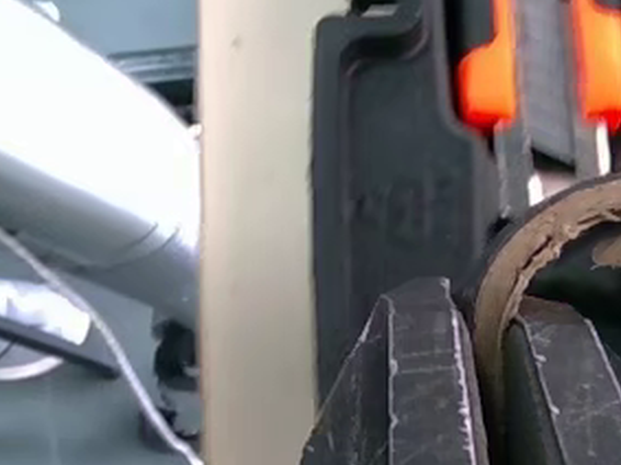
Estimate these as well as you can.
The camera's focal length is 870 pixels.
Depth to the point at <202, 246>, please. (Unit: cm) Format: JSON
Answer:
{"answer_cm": 17}
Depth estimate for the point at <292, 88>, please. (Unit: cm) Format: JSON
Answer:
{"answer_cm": 17}
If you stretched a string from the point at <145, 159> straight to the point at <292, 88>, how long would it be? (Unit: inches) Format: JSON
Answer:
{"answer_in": 10}
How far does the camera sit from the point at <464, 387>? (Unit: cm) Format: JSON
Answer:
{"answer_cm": 7}
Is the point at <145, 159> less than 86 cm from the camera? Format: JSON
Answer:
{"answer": true}
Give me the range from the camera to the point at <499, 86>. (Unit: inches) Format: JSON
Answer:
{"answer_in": 6}
